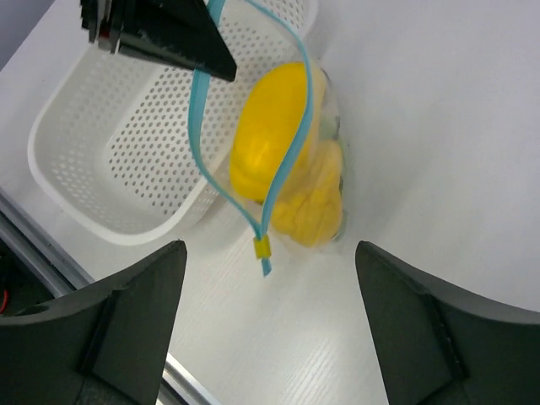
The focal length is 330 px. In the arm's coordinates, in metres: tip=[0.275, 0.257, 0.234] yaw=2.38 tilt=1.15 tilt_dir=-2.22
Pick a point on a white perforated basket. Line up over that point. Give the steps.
White perforated basket: pixel (110, 153)
Where the gripper would land: (321, 276)
Error right in the image ≈ -0.281 m
Error up in the image ≈ 0.169 m
Image right, in the arm's axes = (cos(yaw), sin(yaw)) = (cos(2.38), sin(2.38)) = (-0.724, 0.690)
Image up, in the arm's axes = (-sin(yaw), cos(yaw)) = (-0.690, -0.724)
Move = error right × image right + error up × image up = -0.281 × (-0.724, 0.690) + 0.169 × (-0.690, -0.724) = (0.087, -0.316) m
Target = tip + move = (0.275, 0.257) + (0.087, -0.316) = (0.362, -0.059) m
Length of the move = √(0.087² + (-0.316)²) = 0.328 m
Already lined up (within 0.02 m)? 0.328 ≥ 0.02, so no
